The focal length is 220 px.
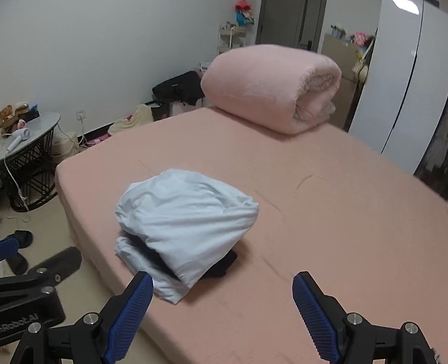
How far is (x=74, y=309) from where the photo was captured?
706mm

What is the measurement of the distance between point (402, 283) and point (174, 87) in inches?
89.05

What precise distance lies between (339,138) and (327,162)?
445 millimetres

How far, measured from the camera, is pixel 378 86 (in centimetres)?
161.7

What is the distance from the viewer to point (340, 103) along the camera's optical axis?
2013 millimetres

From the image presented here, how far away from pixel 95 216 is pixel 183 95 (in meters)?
1.790

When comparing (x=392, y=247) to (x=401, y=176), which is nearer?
(x=392, y=247)

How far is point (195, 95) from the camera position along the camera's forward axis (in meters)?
2.123

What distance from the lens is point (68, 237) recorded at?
1.029 meters

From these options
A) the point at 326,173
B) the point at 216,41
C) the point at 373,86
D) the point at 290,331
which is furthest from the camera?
the point at 216,41

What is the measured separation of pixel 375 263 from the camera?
501 mm

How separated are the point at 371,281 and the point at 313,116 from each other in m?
0.947

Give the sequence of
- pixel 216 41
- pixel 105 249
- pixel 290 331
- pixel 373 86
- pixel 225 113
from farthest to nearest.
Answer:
1. pixel 216 41
2. pixel 373 86
3. pixel 225 113
4. pixel 105 249
5. pixel 290 331

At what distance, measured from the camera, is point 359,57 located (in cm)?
160.2

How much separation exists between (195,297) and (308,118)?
3.562 feet

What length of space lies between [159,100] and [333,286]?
221.4cm

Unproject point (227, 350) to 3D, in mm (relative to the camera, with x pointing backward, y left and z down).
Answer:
(-312, -6, 303)

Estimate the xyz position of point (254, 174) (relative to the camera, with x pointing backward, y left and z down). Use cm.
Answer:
(-77.2, -10.7, -2.8)

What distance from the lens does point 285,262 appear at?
0.486m

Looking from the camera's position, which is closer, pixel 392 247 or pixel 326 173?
pixel 392 247

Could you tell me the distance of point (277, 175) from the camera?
784 millimetres

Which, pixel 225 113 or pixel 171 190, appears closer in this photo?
pixel 171 190

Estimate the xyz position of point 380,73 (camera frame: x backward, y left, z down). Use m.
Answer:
(-1.548, -1.487, -1.142)
